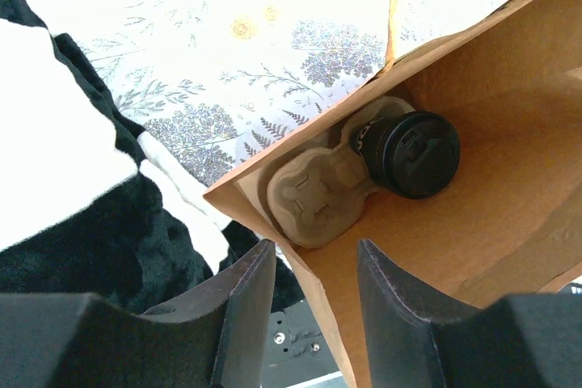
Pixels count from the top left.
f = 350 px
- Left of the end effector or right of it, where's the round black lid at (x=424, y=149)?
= right
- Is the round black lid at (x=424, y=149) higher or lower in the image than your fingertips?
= higher
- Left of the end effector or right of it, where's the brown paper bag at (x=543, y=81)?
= right
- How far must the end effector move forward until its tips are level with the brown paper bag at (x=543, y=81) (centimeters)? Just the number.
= 14.2
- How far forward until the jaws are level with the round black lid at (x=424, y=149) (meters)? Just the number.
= 0.175
